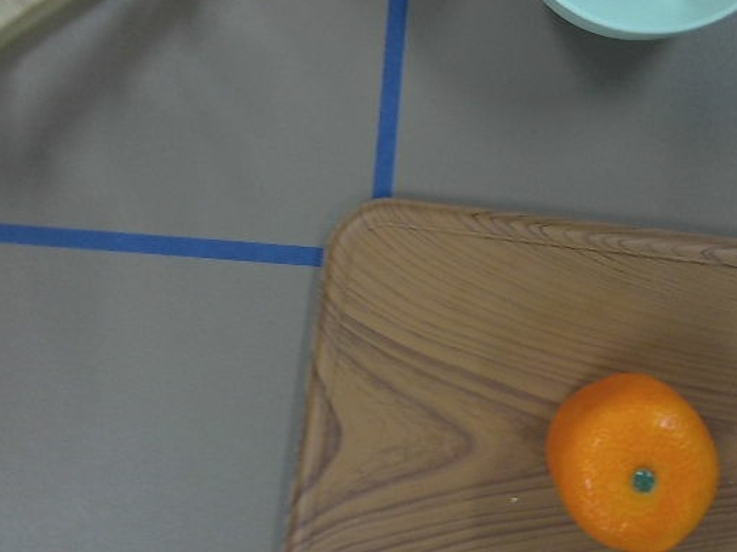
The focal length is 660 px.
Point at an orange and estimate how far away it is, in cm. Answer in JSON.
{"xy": [633, 461], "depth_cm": 27.9}
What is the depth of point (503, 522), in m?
0.32
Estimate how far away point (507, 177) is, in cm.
34.4
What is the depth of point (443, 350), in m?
0.33
